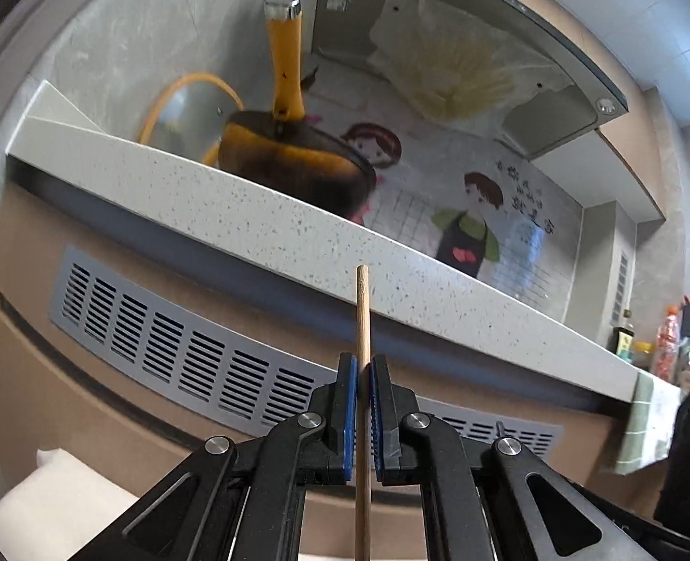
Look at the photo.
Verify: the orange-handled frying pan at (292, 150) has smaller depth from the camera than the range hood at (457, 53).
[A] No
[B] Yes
[B]
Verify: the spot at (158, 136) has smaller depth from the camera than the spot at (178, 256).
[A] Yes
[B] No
[B]
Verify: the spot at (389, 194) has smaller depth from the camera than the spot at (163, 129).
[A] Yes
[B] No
[B]
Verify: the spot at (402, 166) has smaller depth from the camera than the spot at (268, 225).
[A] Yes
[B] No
[B]
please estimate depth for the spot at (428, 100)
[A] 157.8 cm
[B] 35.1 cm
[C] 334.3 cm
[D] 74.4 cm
[D]
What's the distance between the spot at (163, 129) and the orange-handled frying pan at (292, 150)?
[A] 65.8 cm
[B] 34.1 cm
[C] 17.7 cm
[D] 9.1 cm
[B]
